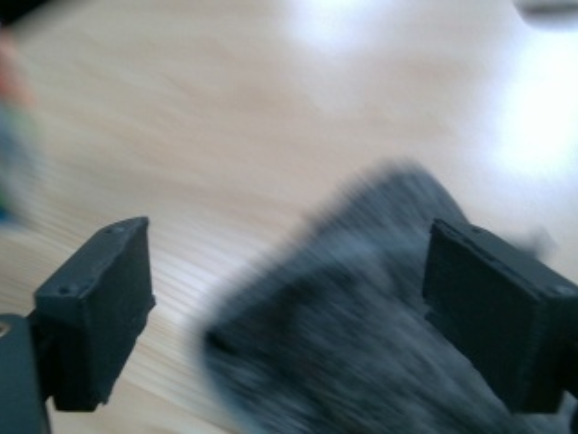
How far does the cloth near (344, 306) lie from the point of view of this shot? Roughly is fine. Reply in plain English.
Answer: Looks like 8 inches.
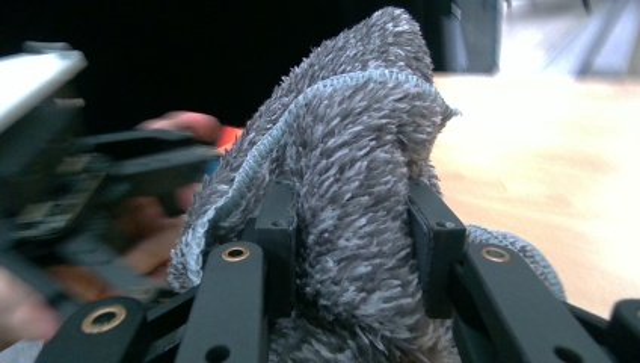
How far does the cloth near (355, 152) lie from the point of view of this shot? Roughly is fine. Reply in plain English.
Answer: Looks like 3 inches.
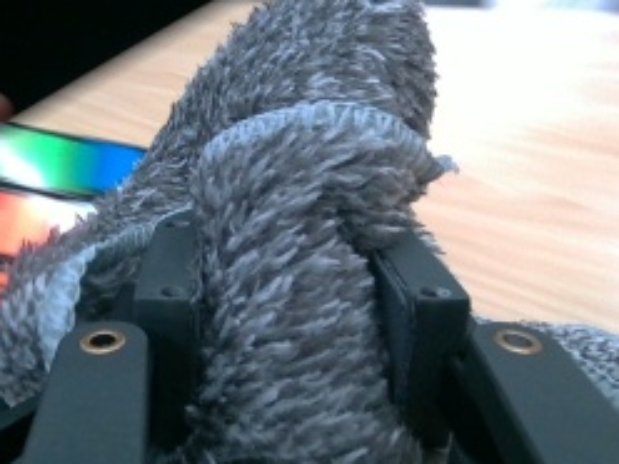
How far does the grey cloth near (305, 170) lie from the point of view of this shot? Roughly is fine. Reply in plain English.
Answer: Looks like 3 inches.
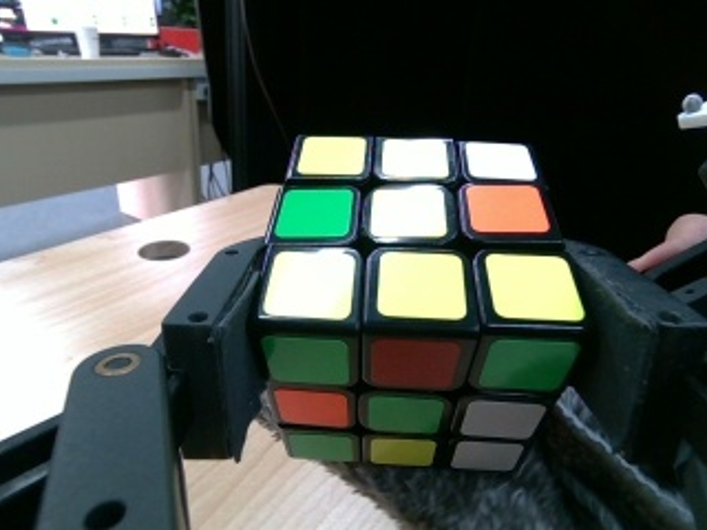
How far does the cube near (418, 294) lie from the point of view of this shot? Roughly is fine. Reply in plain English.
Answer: Looks like 3 inches.
